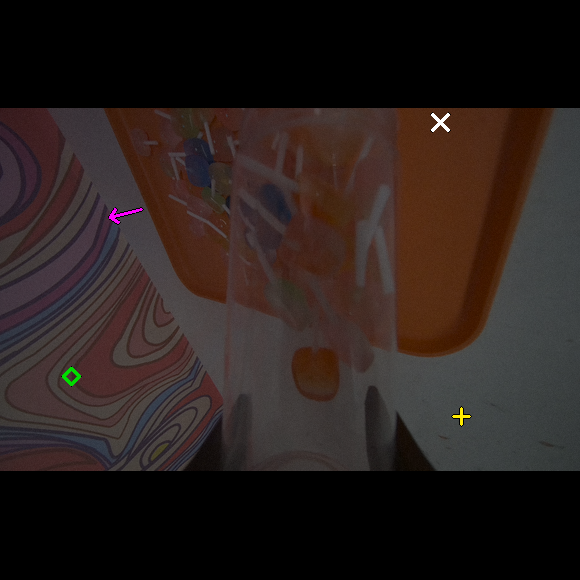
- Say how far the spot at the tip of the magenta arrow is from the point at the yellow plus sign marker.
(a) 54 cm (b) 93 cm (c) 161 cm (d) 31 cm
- a
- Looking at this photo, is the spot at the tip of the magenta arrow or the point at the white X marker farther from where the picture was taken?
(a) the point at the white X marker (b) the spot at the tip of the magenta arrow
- b
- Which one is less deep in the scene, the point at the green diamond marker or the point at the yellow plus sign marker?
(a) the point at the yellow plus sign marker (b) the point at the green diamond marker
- a
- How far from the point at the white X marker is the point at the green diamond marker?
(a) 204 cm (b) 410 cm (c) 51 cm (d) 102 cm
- c
